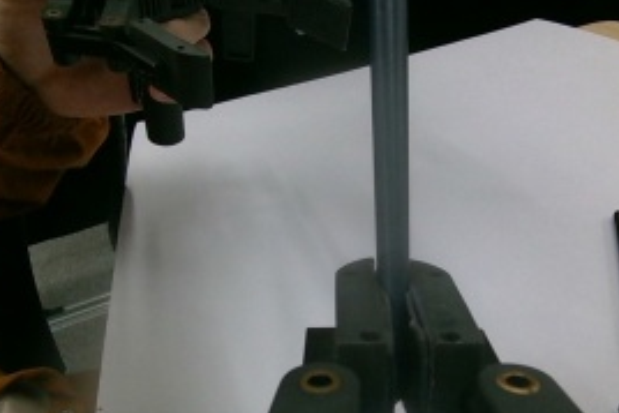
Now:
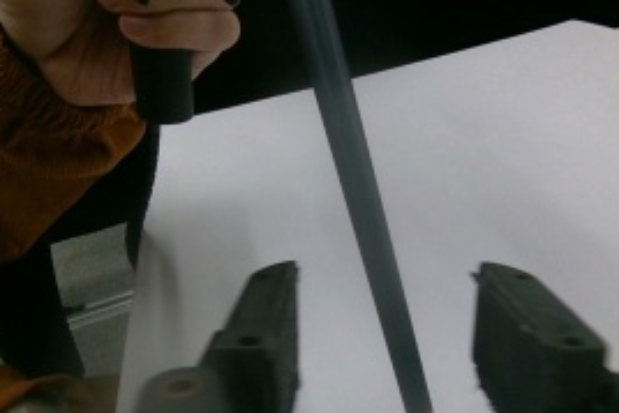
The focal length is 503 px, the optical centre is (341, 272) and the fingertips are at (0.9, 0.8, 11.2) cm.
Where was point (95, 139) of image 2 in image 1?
[70, 138]
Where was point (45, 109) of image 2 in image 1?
[32, 116]
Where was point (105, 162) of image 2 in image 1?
[77, 157]
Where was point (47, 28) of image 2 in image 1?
[31, 53]
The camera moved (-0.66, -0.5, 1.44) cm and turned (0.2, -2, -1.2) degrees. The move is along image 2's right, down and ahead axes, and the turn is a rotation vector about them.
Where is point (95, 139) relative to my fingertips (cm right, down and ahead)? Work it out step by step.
Match in image 1: (70, 138)
Lens distortion: small
With the camera's turn undone = (70, 138) rotated by (-0.2, 2, 1.2) degrees = (95, 137)
Shift in y = 137 - 139 = -2 px, too small to triangulate
Depth: about 24.2 cm
Right of the camera = (x - centre x) * depth / focal length = (95 - 341) * 24.2 / 503 = -11.8 cm
Down from the camera = (y - centre y) * depth / focal length = (139 - 272) * 24.2 / 503 = -6.4 cm
Offset = (right, down, depth) - fingertips = (-11.8, -6.4, 24.2) - (0.9, 0.8, 11.2) = (-12.7, -7.2, 13.0) cm
Is that point where the fingertips would close? no
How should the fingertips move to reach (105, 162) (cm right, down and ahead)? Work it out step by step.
Match in image 1: (77, 157)
Lens distortion: small
With the camera's turn undone = (77, 157) rotated by (-0.2, 2, 1.2) degrees = (102, 156)
Shift in y = 156 - 162 = -6 px, too small to triangulate
Depth: about 24.9 cm
Right of the camera = (x - centre x) * depth / focal length = (105 - 341) * 24.9 / 503 = -11.7 cm
Down from the camera = (y - centre y) * depth / focal length = (162 - 272) * 24.9 / 503 = -5.4 cm
Offset = (right, down, depth) - fingertips = (-11.7, -5.4, 24.9) - (0.9, 0.8, 11.2) = (-12.6, -6.2, 13.7) cm
Is that point where the fingertips would close? no
